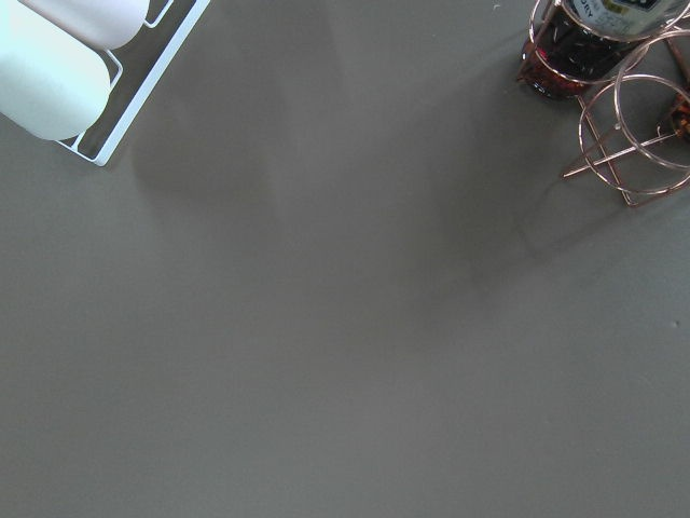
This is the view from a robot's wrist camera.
- Tell me the distance from the viewpoint to pixel (x=309, y=423). (Unit: inches) Number only.
= 15.7
- Out of pixel (x=339, y=48) and pixel (x=679, y=435), which one is the farther away?
= pixel (x=339, y=48)
- Is the gap between the camera and pixel (x=648, y=394) smaller than 9 inches? (yes/no)
= No
- For this image, determine the depth of pixel (x=354, y=281). (Unit: inches) Number only.
= 16.1
- Give me the depth of pixel (x=170, y=340). (Unit: inches) Number only.
= 16.4
